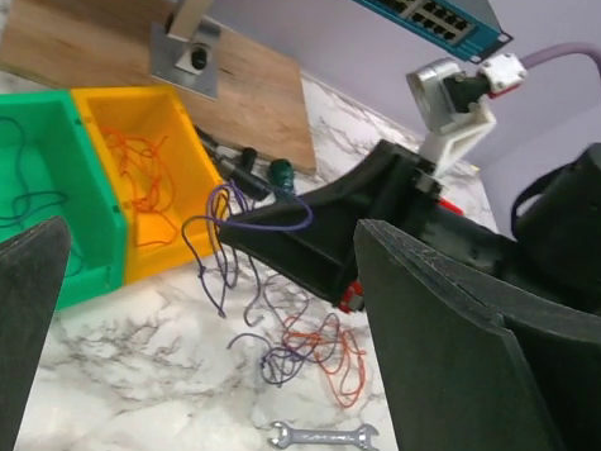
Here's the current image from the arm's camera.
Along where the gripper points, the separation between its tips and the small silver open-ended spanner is 3.1 centimetres.
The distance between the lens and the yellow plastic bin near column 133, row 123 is 55.2 centimetres.
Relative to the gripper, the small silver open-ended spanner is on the right.
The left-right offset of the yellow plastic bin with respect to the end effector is 10.8 centimetres to the left.
